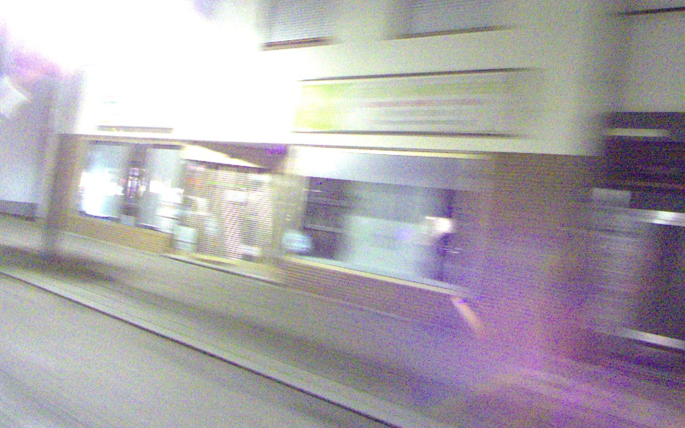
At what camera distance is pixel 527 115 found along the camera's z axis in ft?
21.5

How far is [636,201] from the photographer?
777cm

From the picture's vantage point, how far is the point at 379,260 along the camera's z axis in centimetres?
829

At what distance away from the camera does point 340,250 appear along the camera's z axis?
10.6m

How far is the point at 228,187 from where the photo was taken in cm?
1003

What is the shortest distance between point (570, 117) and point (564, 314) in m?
2.48

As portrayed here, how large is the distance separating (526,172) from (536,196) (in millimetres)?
349

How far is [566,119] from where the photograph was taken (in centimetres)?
629

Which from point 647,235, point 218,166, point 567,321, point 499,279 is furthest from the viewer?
point 218,166

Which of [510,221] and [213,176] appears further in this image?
[213,176]

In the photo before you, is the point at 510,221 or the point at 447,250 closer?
the point at 510,221

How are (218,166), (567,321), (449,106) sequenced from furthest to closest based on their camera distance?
(218,166) > (449,106) > (567,321)

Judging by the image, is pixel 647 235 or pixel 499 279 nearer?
pixel 499 279

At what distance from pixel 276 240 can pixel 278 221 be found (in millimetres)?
372

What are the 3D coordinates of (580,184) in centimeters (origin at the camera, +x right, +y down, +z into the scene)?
(308, -38, 610)

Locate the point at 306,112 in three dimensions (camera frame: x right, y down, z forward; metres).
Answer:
(-0.64, -1.74, 8.43)

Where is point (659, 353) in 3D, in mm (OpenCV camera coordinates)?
(4813, 2047, 7196)

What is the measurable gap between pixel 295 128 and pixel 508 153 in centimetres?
380

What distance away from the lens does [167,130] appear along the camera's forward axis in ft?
34.2

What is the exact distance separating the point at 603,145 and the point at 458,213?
6.06 metres

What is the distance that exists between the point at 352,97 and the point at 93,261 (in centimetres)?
544

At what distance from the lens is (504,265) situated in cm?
652

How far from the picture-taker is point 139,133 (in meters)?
10.9
